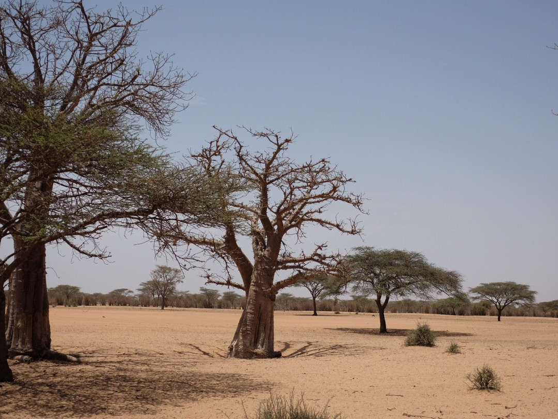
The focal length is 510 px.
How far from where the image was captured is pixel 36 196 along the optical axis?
8.21 metres

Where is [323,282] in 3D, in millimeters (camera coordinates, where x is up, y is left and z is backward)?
(-7589, -4590, -53247)

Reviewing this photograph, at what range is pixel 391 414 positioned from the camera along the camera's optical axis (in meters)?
7.31

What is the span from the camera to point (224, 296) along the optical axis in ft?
261

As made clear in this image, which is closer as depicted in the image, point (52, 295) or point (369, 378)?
point (369, 378)

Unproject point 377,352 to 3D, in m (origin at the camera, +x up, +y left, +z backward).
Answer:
(-4.36, -3.00, -15.55)

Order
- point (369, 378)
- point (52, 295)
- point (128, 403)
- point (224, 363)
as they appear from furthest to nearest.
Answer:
1. point (52, 295)
2. point (224, 363)
3. point (369, 378)
4. point (128, 403)

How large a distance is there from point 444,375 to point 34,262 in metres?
9.44

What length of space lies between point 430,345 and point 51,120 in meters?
13.7

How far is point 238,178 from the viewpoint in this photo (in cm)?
1038

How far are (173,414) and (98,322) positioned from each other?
21761 mm

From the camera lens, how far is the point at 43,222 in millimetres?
7619

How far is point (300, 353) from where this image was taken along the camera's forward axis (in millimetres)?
17015

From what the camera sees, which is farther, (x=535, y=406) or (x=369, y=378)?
(x=369, y=378)

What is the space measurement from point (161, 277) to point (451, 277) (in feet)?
143

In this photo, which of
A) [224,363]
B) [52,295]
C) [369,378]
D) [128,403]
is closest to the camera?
[128,403]

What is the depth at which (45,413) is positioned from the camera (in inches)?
272

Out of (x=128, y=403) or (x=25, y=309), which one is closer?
(x=128, y=403)

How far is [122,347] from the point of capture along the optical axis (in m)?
15.7

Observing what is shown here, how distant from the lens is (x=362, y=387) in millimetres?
9366

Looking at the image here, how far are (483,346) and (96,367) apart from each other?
12.8 meters

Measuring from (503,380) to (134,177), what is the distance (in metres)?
7.81

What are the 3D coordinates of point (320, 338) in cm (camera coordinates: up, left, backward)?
(-568, -184, -2245)
